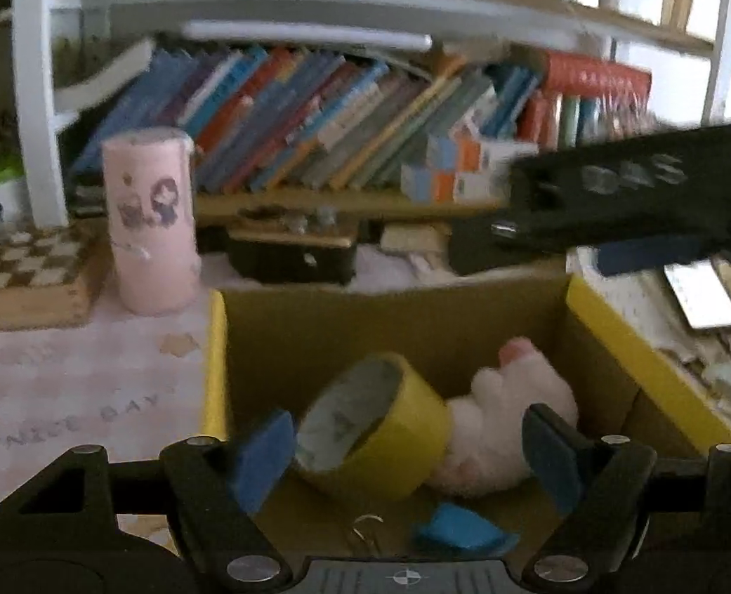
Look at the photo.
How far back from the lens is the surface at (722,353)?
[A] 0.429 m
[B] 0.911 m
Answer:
[A]
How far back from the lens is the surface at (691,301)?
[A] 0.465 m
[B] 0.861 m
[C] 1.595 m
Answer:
[A]
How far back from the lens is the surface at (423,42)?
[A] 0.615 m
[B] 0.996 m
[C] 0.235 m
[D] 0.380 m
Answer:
[A]
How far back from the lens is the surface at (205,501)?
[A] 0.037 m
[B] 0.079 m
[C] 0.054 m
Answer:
[B]
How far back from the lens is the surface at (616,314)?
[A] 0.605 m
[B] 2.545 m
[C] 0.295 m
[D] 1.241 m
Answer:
[C]
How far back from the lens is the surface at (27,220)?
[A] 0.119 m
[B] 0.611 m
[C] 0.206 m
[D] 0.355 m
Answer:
[B]
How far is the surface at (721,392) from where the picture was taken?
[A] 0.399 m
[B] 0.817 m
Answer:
[A]
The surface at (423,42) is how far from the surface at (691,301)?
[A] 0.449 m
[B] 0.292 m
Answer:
[A]
